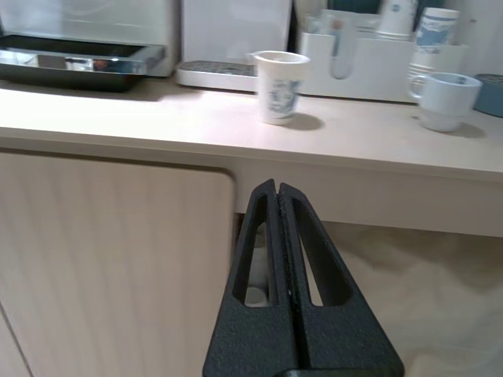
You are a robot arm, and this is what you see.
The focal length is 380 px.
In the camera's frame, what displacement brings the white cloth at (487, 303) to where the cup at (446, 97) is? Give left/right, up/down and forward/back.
Left: 0.185 meters, up: 0.347 meters, back: 0.193 meters

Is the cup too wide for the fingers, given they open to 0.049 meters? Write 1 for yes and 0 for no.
1

